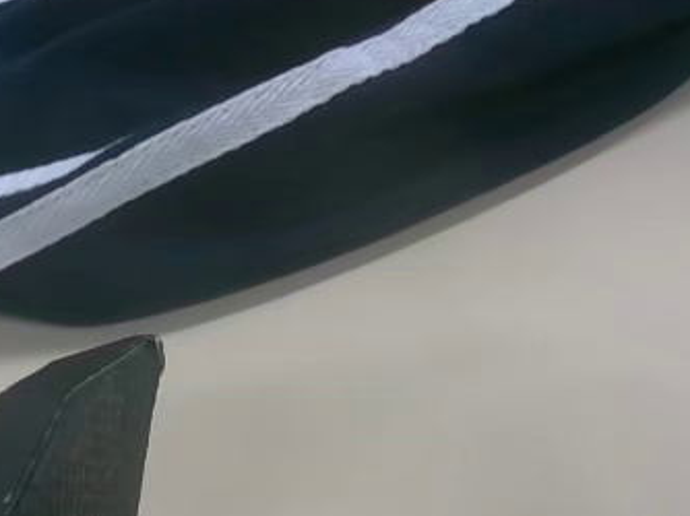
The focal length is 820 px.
> Could you tell me how far apart the surface at (242, 300) and the surface at (482, 176) really are?
6.5 centimetres
> Give me the depth of the surface at (618, 54).
19.5 centimetres
> distance from camera to the surface at (83, 246)?
18.7 centimetres
> what is distance of the surface at (63, 71) to the camera
20.5 centimetres
